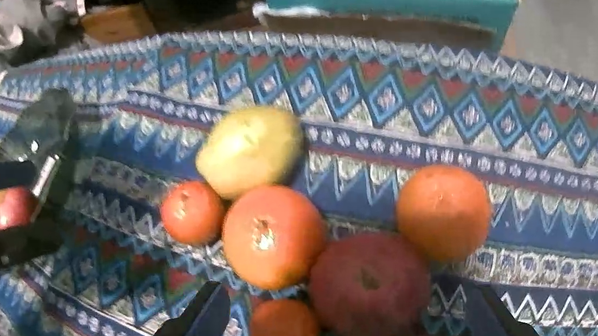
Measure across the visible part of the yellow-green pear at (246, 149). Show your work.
Physical size: about 8.1 cm
Edge pixels: (196, 168), (302, 130)
Size in the image = sqrt((302 - 196)^2 + (168 - 130)^2) = 113 px
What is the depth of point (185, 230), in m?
0.213
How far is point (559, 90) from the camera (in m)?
0.257
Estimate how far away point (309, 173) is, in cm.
26.5
